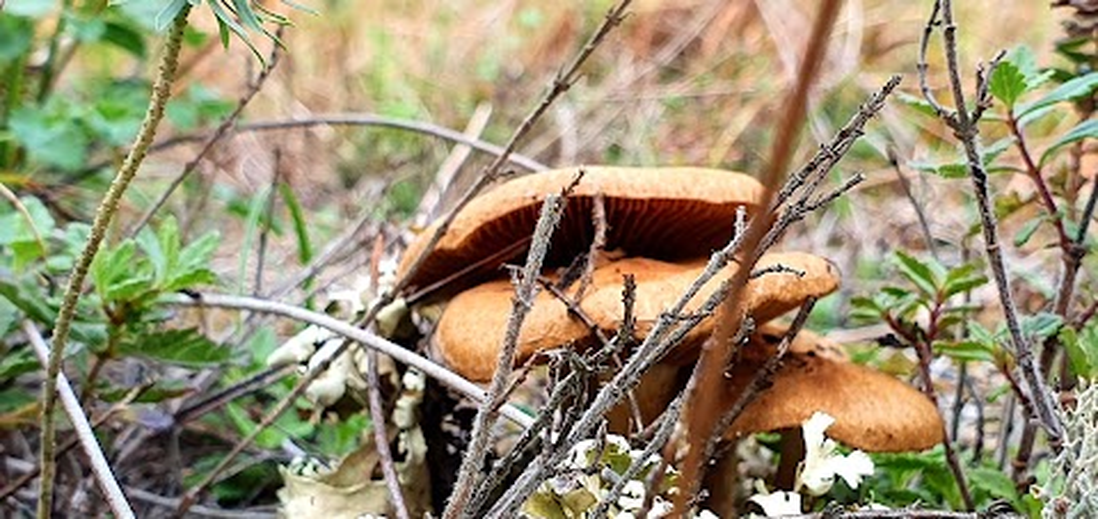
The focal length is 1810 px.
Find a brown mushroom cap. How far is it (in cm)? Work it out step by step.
Location: (605, 305)
Edges: (435, 337), (833, 273)
Size in the image = sqrt((833 - 435)**2 + (337 - 273)**2) = 403 px
Real size ~ 6.3 cm
Depth = focal length * real size / size in the image = 1810 * 6.3 / 403 = 28.3 cm
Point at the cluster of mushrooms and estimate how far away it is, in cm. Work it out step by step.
Location: (662, 273)
Edges: (433, 227), (941, 419)
Size in the image = sqrt((941 - 433)**2 + (419 - 227)**2) = 543 px
Real size ~ 8.8 cm
Depth = focal length * real size / size in the image = 1810 * 8.8 / 543 = 29.3 cm
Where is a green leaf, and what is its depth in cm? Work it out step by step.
Location: (177, 348)
Edges: (120, 344), (229, 355)
Size in the image = sqrt((229 - 120)**2 + (355 - 344)**2) = 110 px
Real size ~ 1.8 cm
Depth = focal length * real size / size in the image = 1810 * 1.8 / 110 = 29.6 cm
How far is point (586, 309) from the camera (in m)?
0.277
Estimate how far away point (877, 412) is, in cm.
28.9
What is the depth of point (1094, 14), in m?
0.301
